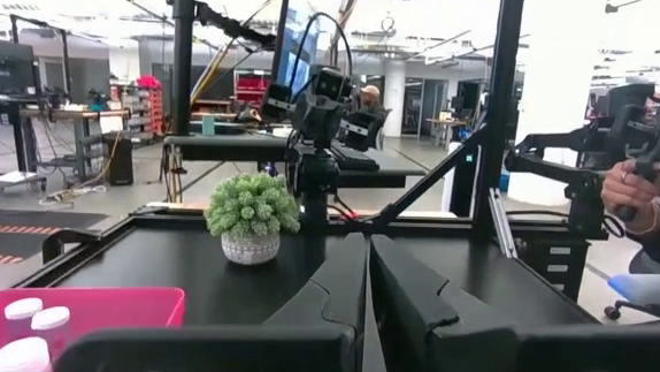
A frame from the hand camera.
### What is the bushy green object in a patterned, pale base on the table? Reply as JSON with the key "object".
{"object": "potted plant"}

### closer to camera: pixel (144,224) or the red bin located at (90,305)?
The red bin located at (90,305).

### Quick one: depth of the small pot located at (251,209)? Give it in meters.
0.58 m.

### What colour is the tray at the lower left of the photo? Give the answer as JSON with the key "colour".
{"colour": "pink"}

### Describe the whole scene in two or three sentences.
A black gripper reaches over a dark tabletop that holds a potted plant and a pink tray with white-capped containers. Behind the table is a robot arm, and a person's hand holds some black equipment at the right. The background is a bright, open workshop with desks, shelves and another person wearing a cap.

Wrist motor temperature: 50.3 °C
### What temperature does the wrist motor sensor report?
50.3 °C

